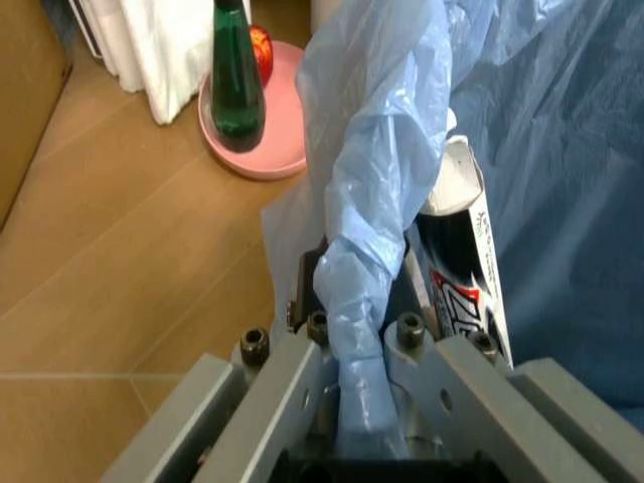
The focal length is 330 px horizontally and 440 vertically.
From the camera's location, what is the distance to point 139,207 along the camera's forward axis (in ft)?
1.447

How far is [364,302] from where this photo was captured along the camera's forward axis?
0.329 feet

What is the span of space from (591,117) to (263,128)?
397mm

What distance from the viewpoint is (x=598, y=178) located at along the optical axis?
184 millimetres

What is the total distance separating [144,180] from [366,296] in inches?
17.73

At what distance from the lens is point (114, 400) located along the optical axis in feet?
1.173

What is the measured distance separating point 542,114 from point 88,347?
463 millimetres

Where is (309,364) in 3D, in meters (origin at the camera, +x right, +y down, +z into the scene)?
(-0.003, 0.025, 0.088)

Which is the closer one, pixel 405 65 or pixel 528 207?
pixel 405 65

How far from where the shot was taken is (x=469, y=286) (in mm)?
160

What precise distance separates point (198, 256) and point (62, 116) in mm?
278

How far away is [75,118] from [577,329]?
627 millimetres

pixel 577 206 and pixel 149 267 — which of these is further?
pixel 149 267

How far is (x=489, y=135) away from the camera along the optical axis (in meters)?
0.193

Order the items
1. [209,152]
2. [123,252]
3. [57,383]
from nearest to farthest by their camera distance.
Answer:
[57,383], [123,252], [209,152]

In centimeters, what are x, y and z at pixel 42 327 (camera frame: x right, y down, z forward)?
(-32.6, 7.4, 37.6)

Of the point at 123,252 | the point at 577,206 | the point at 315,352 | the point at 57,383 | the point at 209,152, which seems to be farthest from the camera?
the point at 209,152

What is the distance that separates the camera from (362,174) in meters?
0.106

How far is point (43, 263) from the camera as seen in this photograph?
15.80 inches

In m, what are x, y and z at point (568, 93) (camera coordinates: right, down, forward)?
(0.135, -0.061, 0.174)

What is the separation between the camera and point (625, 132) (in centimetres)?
17.0

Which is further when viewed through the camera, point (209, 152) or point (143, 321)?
point (209, 152)

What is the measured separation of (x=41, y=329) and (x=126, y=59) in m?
0.291
